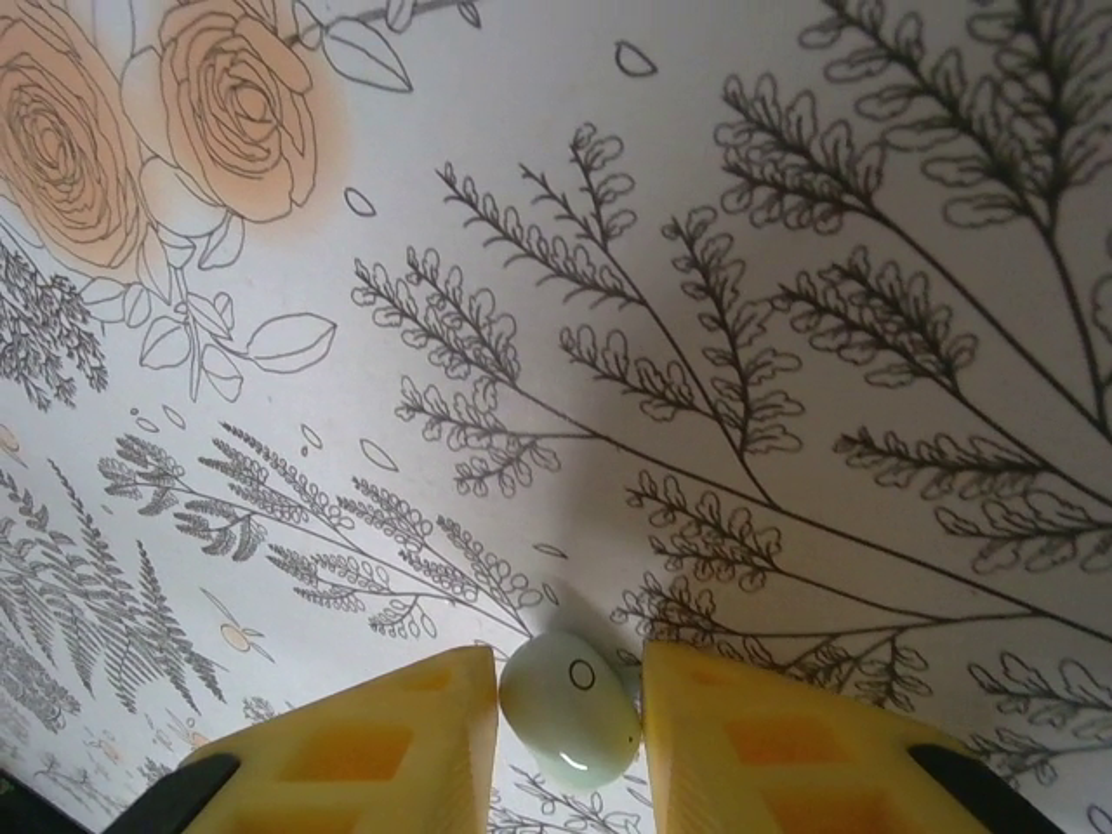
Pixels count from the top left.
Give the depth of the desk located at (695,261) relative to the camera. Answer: 6.6 cm
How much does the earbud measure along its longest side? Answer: 2.2 cm
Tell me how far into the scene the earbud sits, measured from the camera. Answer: 8.8 cm
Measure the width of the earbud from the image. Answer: 1.5 cm
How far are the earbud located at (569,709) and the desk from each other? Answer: 5.9 cm
